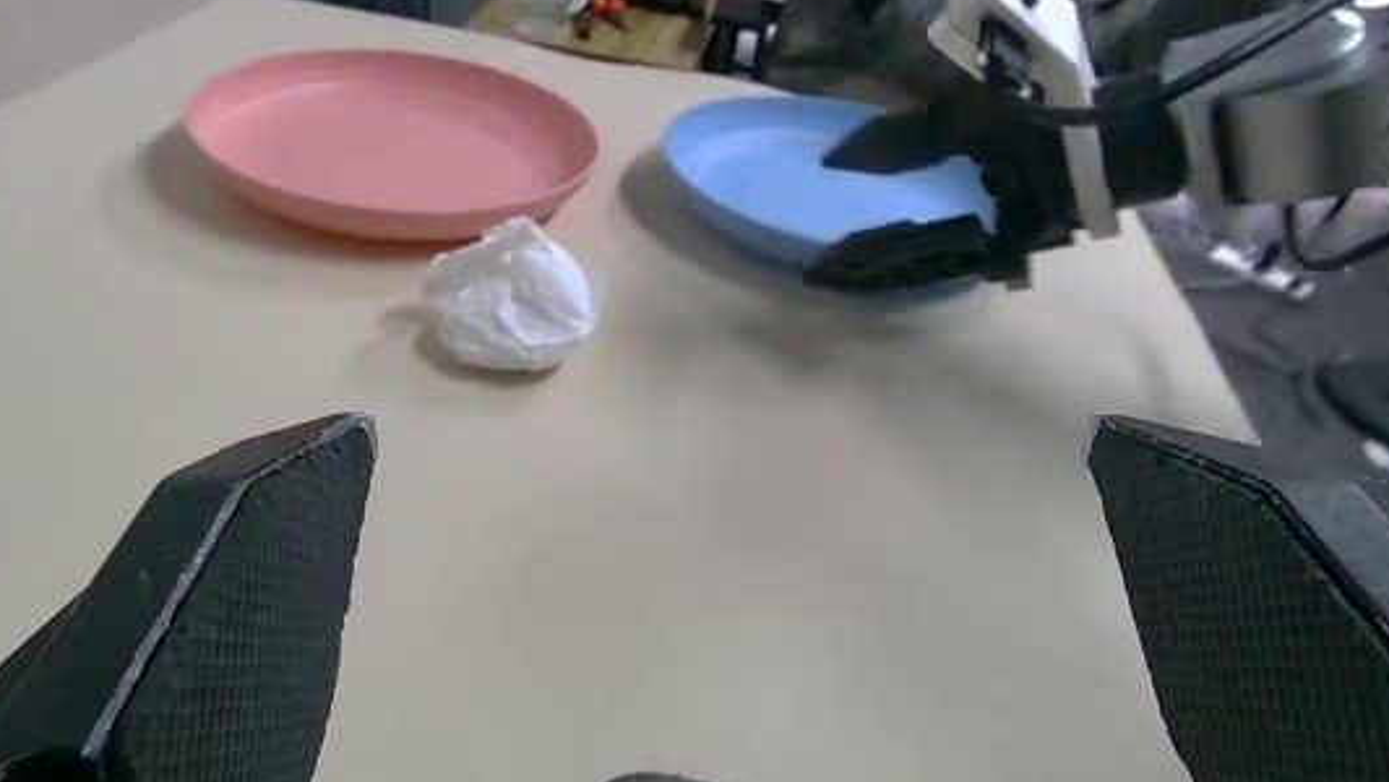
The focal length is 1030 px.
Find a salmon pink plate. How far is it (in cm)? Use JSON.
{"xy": [360, 144], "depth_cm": 49.9}
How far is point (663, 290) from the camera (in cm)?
43.5
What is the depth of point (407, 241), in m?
0.42
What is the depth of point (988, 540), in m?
0.33
